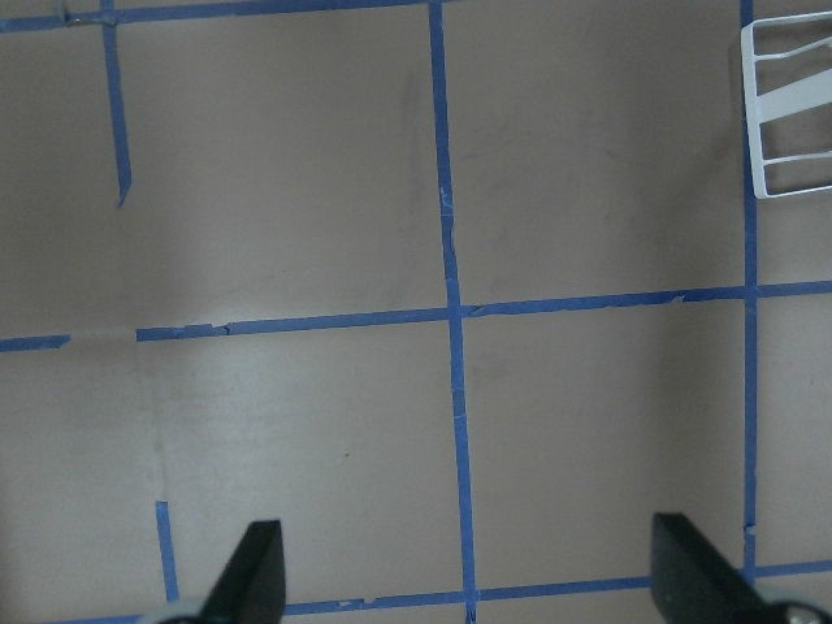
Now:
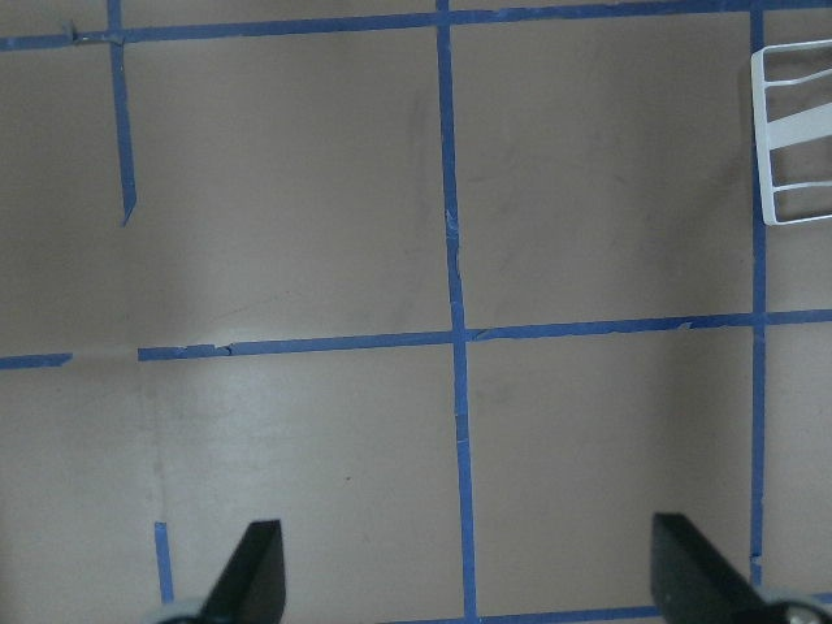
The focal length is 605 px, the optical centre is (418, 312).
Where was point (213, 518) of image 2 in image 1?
[214, 496]
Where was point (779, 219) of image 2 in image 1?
[769, 192]
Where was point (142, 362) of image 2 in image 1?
[140, 342]
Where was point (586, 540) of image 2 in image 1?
[583, 512]
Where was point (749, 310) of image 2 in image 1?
[741, 282]
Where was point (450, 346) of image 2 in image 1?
[446, 322]
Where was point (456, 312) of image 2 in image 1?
[452, 289]
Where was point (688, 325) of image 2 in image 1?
[680, 299]
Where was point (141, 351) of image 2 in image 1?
[139, 332]
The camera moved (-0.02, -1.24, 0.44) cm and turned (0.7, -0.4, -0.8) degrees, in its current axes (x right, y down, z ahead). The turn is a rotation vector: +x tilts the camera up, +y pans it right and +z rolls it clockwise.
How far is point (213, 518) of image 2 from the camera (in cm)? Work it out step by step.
In image 1: (214, 496)
Lens distortion: small
With the camera's turn undone = (214, 496) rotated by (-0.7, 0.4, 0.8) degrees = (215, 501)
Disparity in y = 501 − 518 = -17 px
Pixels from centre = 501 − 312 = 189 px
Depth = (focal length × move down − pixels from centre × move ahead) / disparity = (605 × (-1.24) − 189 × 0.44) / (-17) = (-750.2 − 83.16) / (-17) = -833.36 / (-17) = 49.0 cm
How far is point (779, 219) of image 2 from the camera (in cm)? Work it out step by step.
In image 1: (769, 192)
Lens distortion: small
With the camera's turn undone = (769, 192) rotated by (-0.7, 0.4, 0.8) degrees = (775, 204)
Disparity in y = 204 − 219 = -15 px
Pixels from centre = 204 − 312 = -108 px
Depth = (focal length × move down − pixels from centre × move ahead) / disparity = (605 × (-1.24) − (-108) × 0.44) / (-15) = (-750.2 − (-47.52)) / (-15) = -702.68 / (-15) = 46.8 cm
